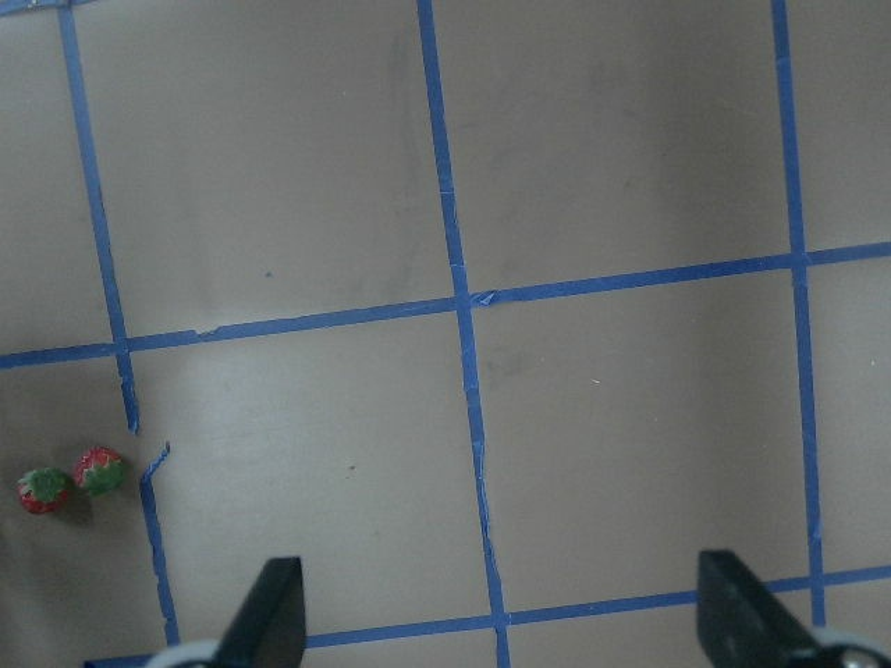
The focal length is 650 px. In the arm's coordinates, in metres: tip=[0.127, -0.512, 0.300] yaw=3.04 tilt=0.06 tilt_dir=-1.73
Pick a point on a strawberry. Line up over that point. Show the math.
Strawberry: at (45, 487)
Spot straight below the gripper: (468, 398)
Offset right in the picture ≈ -0.290 m
Offset up in the picture ≈ -0.053 m
Picture right, in the arm's axes = (cos(yaw), sin(yaw)) = (cos(3.04), sin(3.04)) = (-0.995, 0.101)
Picture up, in the arm's axes = (-sin(yaw), cos(yaw)) = (-0.101, -0.995)
Move = offset right * picture right + offset up * picture up = -0.290 * (-0.995, 0.101) + (-0.053) * (-0.101, -0.995) = (0.294, 0.023) m
Goal = tip + move = (0.127, -0.512) + (0.294, 0.023) = (0.421, -0.489) m
Distance to move = sqrt(0.294^2 + 0.023^2) = 0.295 m
Already lined up (within 0.02 m)? 0.295 >= 0.02, so no
